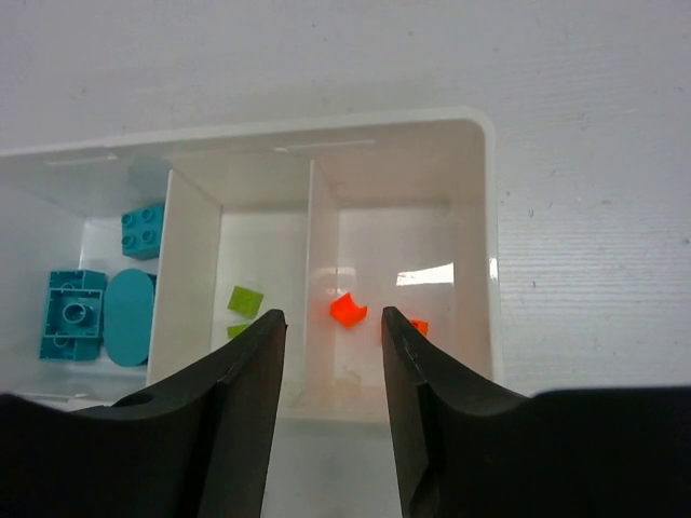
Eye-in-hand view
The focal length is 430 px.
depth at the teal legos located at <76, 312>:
28.1 centimetres
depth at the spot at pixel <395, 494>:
25.0 centimetres
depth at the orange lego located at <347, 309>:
26.7 centimetres
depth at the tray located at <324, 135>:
20.4 centimetres
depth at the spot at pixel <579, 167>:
26.1 centimetres
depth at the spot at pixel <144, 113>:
34.1 centimetres
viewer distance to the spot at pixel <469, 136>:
19.3 centimetres
